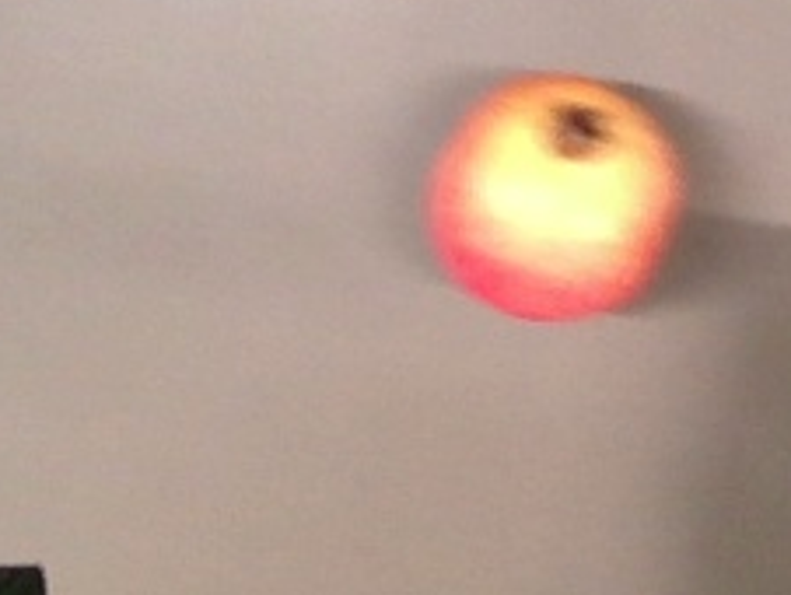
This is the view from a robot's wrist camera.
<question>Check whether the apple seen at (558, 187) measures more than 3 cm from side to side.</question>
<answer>Yes</answer>
